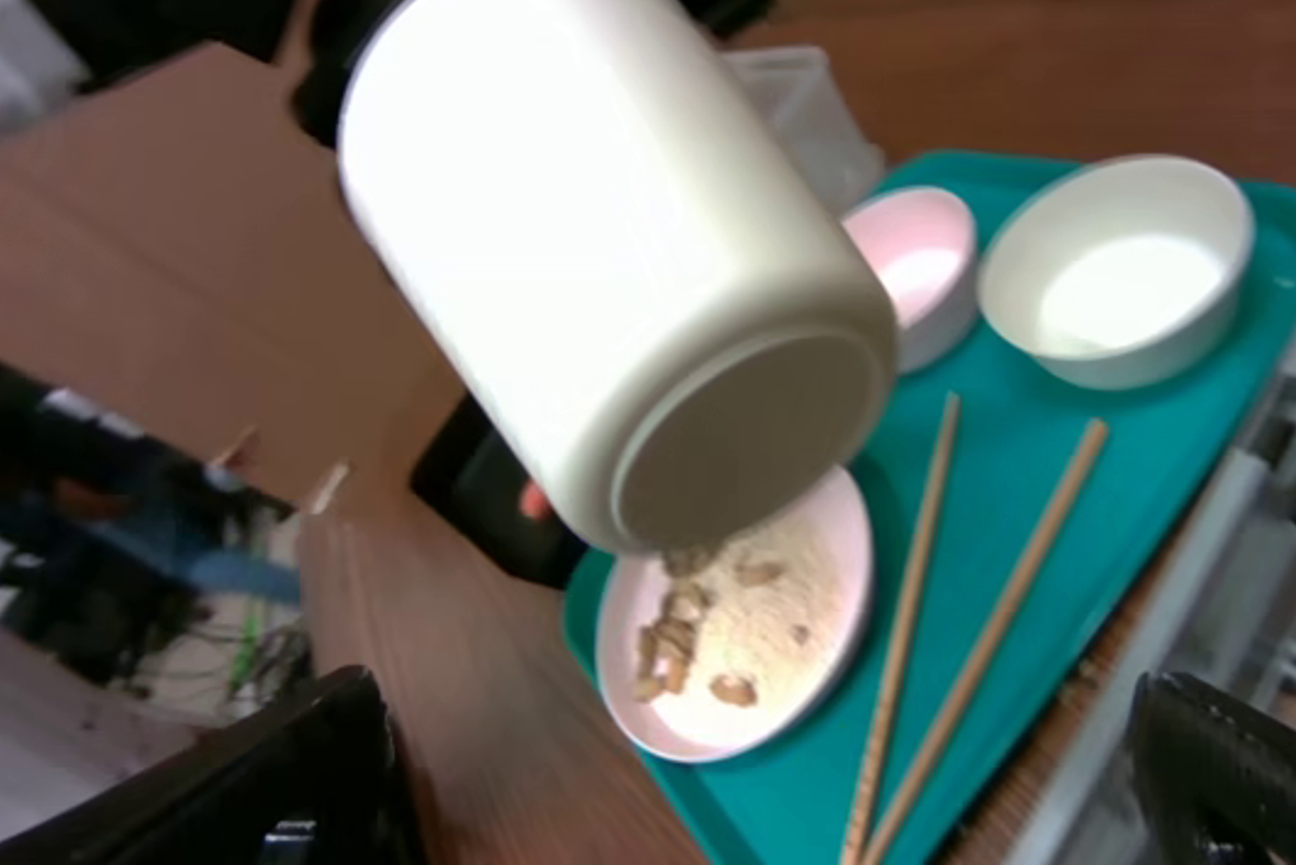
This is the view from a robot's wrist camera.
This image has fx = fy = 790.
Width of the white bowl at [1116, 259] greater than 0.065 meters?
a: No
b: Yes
b
